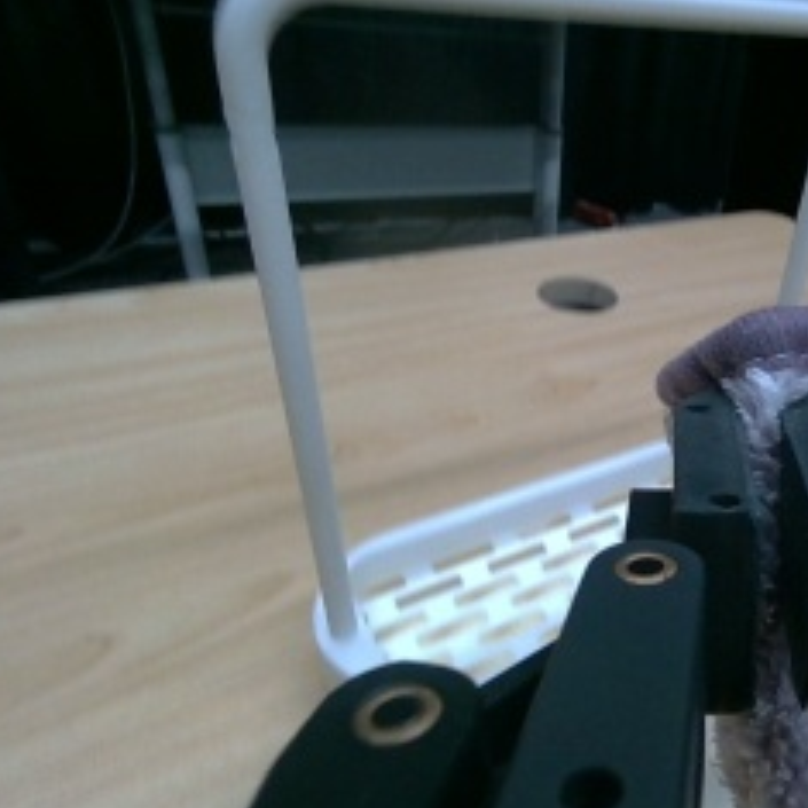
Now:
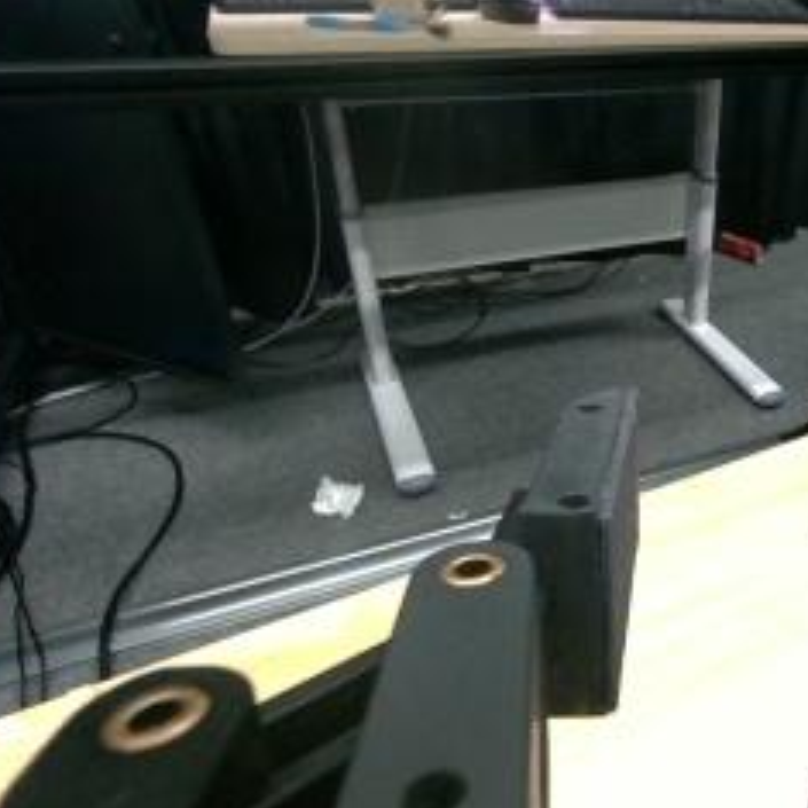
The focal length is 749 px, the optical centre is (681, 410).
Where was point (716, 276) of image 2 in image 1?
hidden
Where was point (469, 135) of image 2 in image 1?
[309, 73]
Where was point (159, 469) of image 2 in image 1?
out of view
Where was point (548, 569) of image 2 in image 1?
on the gripper
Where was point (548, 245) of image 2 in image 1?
[389, 186]
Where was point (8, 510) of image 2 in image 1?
out of view
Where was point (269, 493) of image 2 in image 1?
hidden
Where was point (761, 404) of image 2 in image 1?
hidden
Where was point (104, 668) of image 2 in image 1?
out of view
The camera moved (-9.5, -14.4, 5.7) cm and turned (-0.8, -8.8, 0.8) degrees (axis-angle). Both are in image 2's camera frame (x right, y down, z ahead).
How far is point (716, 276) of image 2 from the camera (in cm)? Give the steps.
Match in image 1: hidden, so can't triangulate
Depth by eye ≈ 216.4 cm
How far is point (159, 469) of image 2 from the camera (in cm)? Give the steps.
Match in image 1: out of view, so can't triangulate
Depth by eye ≈ 132.6 cm
